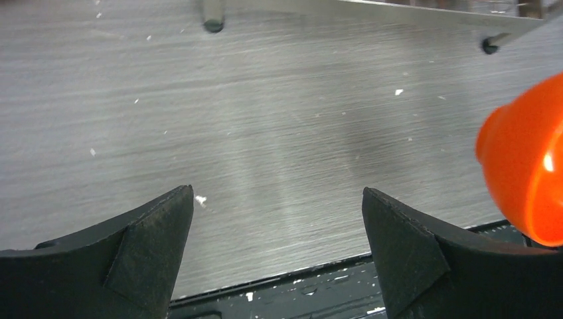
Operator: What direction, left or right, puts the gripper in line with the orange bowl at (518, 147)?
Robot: Right.
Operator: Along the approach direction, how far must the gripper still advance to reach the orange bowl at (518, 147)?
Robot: 2.3 cm.
